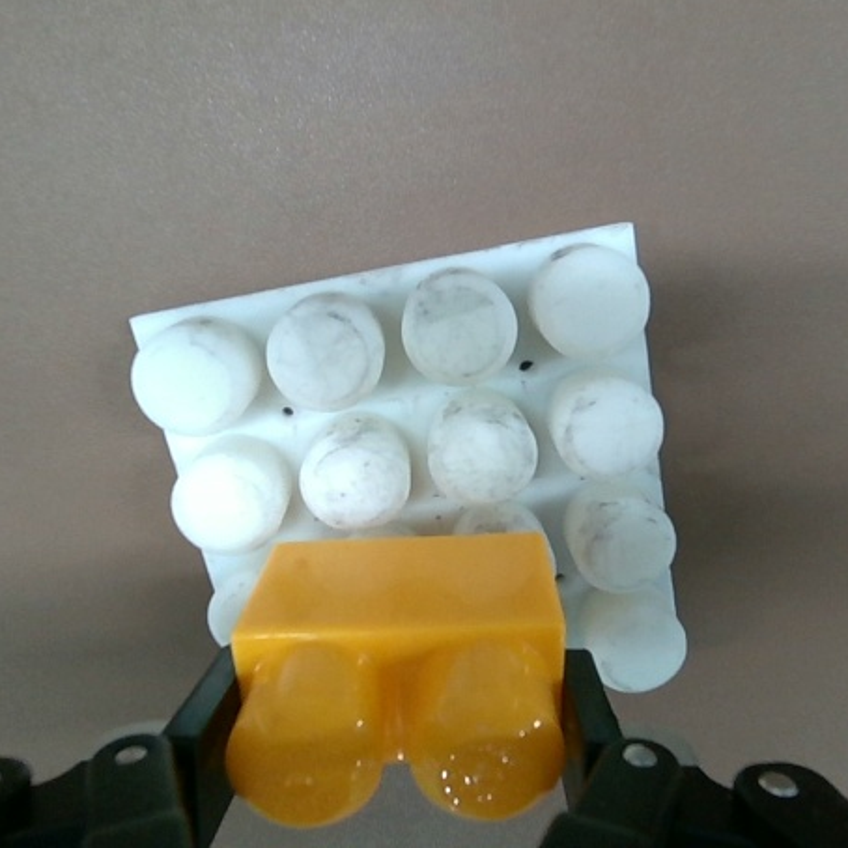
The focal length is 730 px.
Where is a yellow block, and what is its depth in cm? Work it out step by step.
Position in the image: (396, 669)
Opposite edges: (239, 685), (562, 675)
Apparent span = sqrt((562 - 239)^2 + (685 - 675)^2) = 323 px
Actual span ≈ 6.1 cm
Distance from the camera = focal length * actual span / apparent span = 730 * 6.1 / 323 = 13.8 cm
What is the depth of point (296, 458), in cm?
19.1
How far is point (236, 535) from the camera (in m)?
0.18
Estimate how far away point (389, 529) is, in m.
0.20
